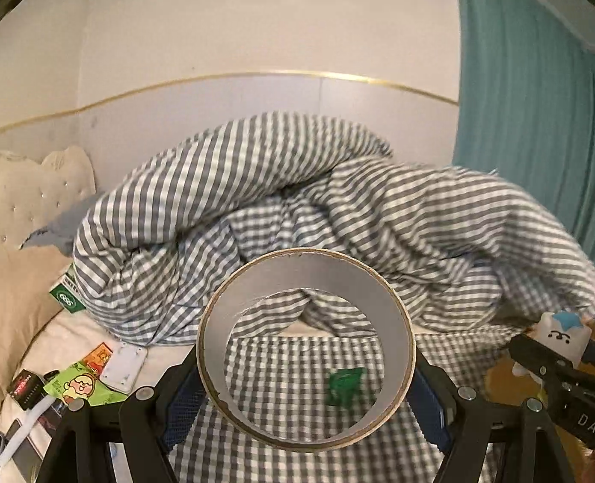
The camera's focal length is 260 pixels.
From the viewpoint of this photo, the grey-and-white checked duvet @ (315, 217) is 462 mm away.
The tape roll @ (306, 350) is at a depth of 434 mm.
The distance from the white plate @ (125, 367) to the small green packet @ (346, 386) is 372 mm.
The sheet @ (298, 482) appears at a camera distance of 223 mm.
